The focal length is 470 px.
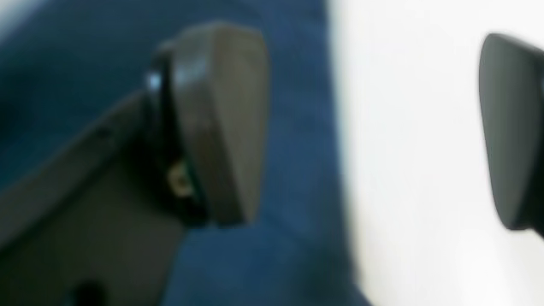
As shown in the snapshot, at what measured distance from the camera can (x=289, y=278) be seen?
17.3 cm

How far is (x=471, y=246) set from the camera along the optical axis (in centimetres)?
16.9

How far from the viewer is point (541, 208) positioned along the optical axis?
0.259ft

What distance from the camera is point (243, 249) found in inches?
6.88

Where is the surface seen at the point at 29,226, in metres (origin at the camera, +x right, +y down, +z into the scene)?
(-0.029, 0.009, 0.067)

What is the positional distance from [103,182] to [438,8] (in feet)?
0.455

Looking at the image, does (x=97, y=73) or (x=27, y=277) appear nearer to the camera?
(x=27, y=277)

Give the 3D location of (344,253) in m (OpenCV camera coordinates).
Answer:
(0.027, 0.036, 0.172)

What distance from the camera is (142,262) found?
88mm

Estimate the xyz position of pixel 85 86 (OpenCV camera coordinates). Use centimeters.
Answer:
(-6.2, -2.4, 17.7)

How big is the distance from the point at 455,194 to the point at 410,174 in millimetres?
19

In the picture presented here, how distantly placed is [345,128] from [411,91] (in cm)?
2.9

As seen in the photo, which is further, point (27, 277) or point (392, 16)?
point (392, 16)

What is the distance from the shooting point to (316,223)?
17.3cm

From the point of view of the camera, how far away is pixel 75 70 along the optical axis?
178 millimetres

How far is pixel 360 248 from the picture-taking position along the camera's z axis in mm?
172

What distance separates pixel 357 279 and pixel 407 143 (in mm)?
53

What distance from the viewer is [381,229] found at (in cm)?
17.1

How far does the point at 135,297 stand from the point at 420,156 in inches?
4.50

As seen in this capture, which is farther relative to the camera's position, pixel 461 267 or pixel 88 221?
pixel 461 267
